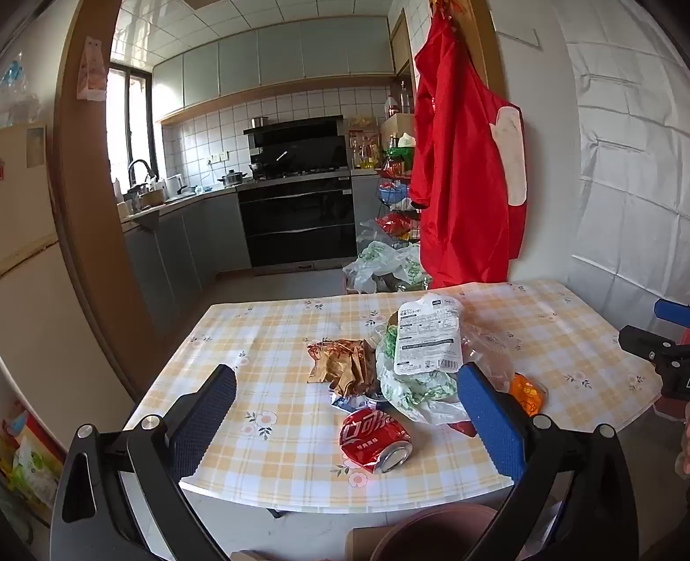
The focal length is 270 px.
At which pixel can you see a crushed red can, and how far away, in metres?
[374,440], 0.346 metres

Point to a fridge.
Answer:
(22, 280)

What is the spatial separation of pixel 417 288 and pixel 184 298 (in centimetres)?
151.0

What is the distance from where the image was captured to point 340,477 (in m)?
0.313

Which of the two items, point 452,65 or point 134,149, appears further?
point 134,149

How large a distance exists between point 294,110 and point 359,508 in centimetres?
276.5

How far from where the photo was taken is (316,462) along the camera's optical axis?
339mm

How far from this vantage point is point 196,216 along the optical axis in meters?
1.862

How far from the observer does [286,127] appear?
84.76 inches

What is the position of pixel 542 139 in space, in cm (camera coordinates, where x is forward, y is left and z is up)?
(58.5, -60.5, 43.6)

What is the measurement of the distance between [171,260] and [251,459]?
1588 millimetres

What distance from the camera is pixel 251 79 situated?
1.769m

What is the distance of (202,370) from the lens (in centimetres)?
53.7

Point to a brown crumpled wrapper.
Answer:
(341,364)

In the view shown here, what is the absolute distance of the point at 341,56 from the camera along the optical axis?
173.0 cm

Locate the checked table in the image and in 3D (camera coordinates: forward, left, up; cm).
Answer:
(279,338), at (64.1, 16.1, -14.0)

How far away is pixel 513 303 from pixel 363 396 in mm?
526

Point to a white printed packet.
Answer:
[428, 340]

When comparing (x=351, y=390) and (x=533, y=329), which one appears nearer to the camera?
(x=351, y=390)

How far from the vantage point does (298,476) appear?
0.316 metres

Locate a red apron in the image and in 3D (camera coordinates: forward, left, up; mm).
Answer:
[465, 160], at (631, -324, 322)

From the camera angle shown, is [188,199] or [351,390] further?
[188,199]

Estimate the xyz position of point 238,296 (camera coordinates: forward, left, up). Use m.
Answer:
(1.925, 0.792, -0.116)
